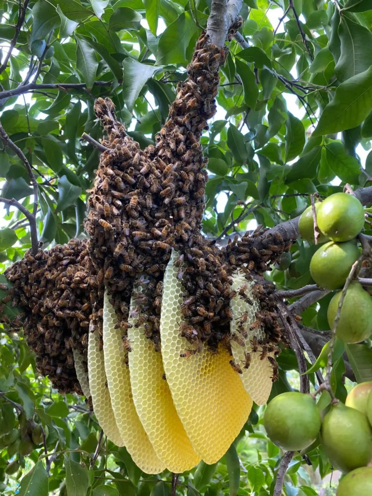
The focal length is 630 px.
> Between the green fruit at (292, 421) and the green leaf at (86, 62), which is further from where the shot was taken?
the green leaf
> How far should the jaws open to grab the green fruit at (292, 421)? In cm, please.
4.7 cm
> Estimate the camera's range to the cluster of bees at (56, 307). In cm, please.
71.8 cm
